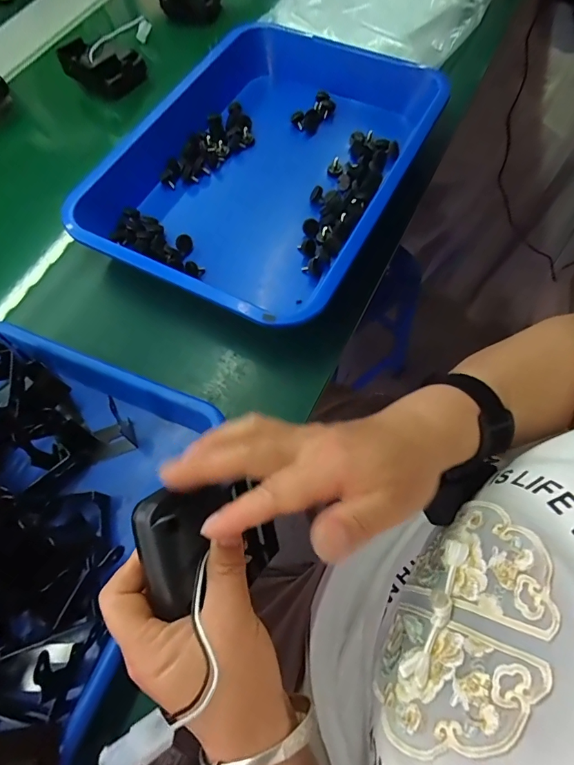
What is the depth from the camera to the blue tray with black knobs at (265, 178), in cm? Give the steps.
Opposite edges: (324, 39), (180, 288)
True span parallel to the image plane ~ 30.1 cm
Apparent span = sqrt((324 - 180)**2 + (288 - 39)**2) = 288 px
Focal length ~ 420 px
Distance = focal length * true span / apparent span = 420 * 30.1 / 288 = 43.9 cm
